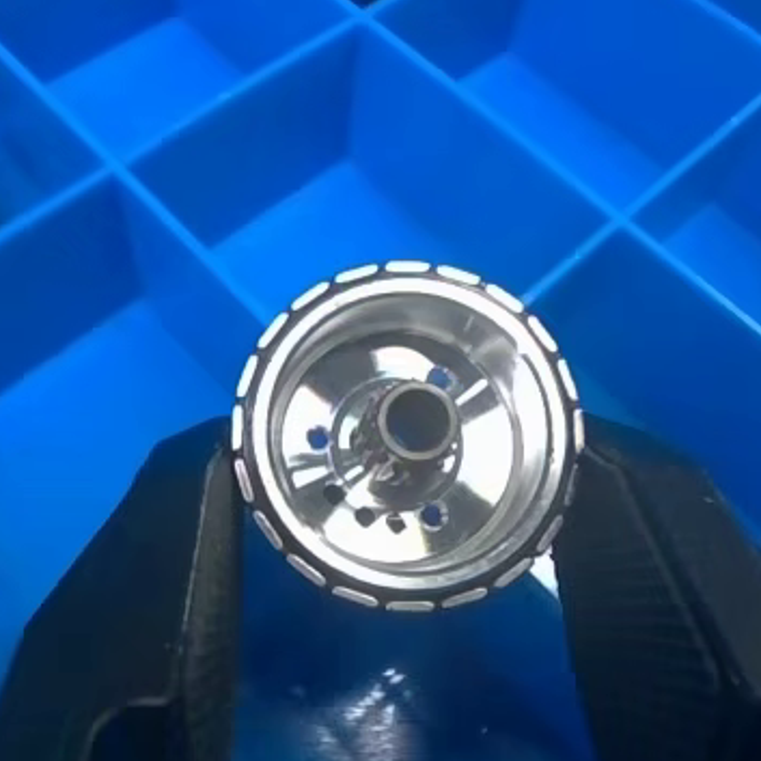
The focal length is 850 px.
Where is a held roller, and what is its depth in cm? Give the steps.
Position in the image: (408, 438)
Edge pixels: (372, 607), (439, 269)
Size in pixels = √((439 - 372)² + (607 - 269)²) = 345 px
Physical size ≈ 3.9 cm
Depth = focal length · physical size / size in pixels = 850 · 3.9 / 345 = 9.6 cm
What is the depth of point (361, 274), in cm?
9.9
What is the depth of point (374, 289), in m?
0.098
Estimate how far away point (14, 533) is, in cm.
13.2
